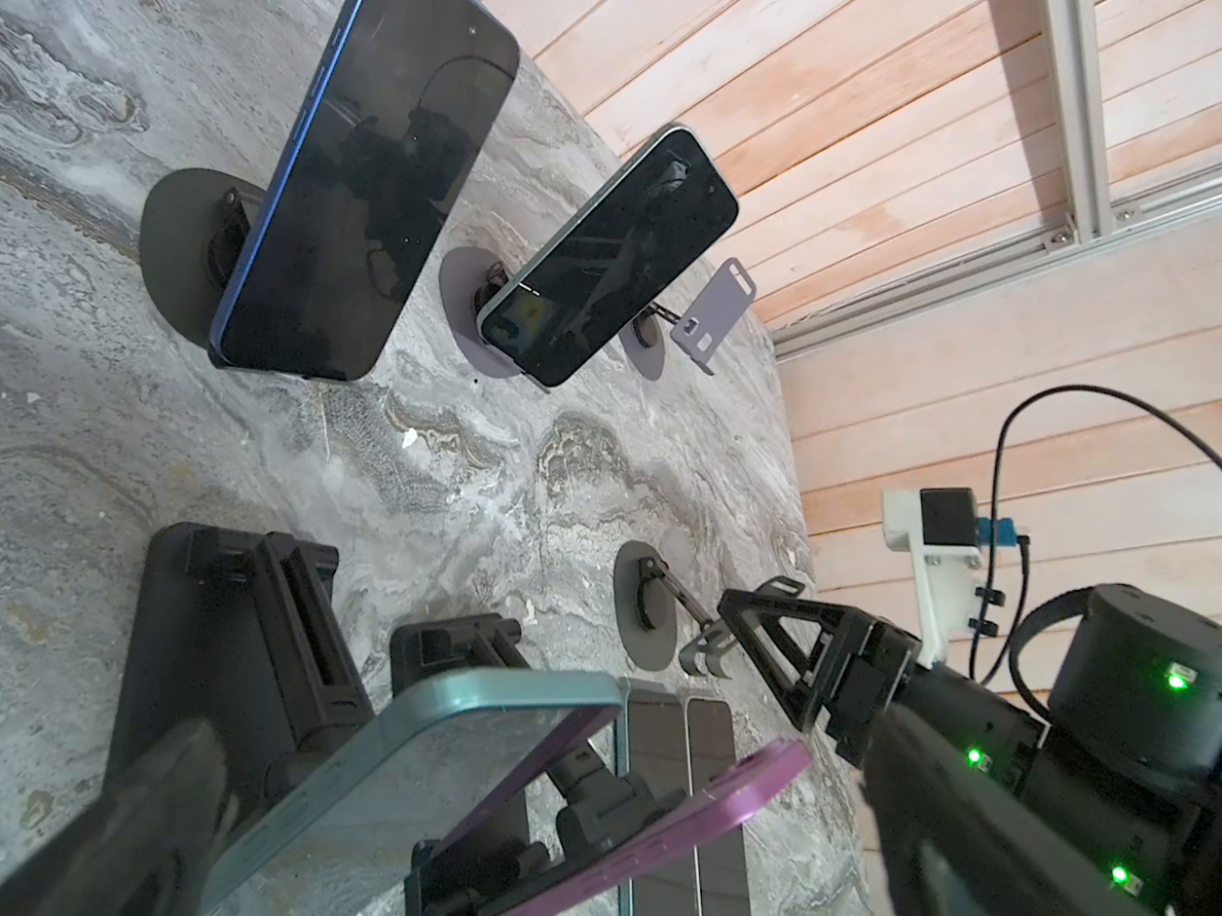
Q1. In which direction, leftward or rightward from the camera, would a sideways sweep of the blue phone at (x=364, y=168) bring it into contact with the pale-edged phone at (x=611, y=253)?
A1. rightward

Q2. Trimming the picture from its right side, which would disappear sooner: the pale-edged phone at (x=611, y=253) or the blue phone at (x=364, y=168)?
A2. the pale-edged phone

